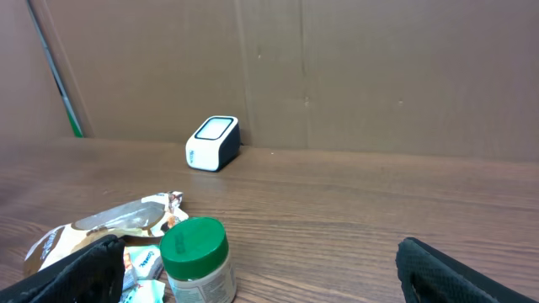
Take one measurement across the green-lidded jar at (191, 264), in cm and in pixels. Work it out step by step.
True span ≈ 6.1 cm
Edges: (166, 270), (229, 256)
Apparent span = √((229 - 166)² + (270 - 256)²) = 65 px
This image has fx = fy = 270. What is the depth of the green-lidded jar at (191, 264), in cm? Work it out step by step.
Distance = focal length · true span / apparent span = 270 · 6.1 / 65 = 25.3 cm
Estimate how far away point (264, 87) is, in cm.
63.9
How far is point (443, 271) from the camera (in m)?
0.071
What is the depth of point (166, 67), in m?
0.725
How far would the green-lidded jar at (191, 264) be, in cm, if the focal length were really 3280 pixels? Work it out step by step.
Distance = focal length · true span / apparent span = 3280 · 6.1 / 65 = 307.8 cm
